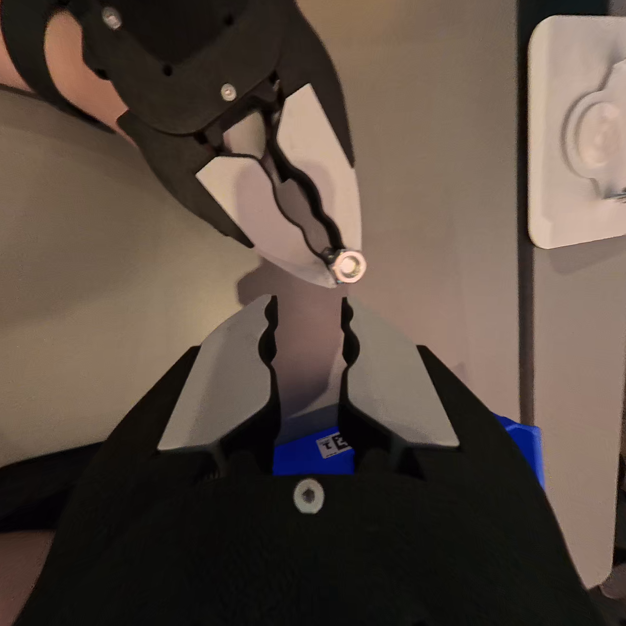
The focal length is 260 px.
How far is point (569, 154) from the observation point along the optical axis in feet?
0.93

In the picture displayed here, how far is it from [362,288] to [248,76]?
190mm

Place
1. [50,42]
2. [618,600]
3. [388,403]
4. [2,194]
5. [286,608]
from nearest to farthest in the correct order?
[286,608] < [388,403] < [50,42] < [2,194] < [618,600]

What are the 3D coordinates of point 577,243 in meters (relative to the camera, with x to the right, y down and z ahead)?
(0.313, -0.083, 0.311)

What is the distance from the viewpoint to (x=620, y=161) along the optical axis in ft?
0.99

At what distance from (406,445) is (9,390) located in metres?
0.31

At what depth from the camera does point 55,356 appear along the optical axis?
217 millimetres

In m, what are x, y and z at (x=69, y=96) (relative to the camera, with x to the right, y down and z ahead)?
(-0.142, -0.127, 0.153)

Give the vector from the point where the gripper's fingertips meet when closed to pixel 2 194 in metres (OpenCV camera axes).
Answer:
(-0.228, -0.081, 0.049)

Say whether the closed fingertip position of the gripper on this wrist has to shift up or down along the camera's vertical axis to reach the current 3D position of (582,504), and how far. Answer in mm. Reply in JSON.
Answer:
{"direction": "down", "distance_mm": 291}

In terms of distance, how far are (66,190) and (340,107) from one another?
21.8 cm

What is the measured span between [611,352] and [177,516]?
530 millimetres

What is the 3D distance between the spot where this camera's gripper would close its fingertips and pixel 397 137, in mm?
209

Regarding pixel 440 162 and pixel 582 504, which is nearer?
pixel 440 162

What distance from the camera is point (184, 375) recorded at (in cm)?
8.2

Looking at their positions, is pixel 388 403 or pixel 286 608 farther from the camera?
pixel 388 403

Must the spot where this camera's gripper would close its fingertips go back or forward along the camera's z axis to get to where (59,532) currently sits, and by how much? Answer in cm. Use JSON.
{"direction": "back", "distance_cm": 9.7}

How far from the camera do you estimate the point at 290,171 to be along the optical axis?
0.431 ft

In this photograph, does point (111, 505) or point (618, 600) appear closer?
point (111, 505)

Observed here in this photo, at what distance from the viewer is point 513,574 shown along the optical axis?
1.62 inches

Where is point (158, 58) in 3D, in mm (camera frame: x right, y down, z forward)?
(-59, -98, 101)

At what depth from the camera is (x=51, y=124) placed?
19.4 cm

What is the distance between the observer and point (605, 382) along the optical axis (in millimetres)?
363

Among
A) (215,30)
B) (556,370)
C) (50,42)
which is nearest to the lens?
(215,30)

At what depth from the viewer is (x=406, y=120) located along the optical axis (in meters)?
0.25

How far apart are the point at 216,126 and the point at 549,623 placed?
16.5cm

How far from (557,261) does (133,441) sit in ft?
1.41
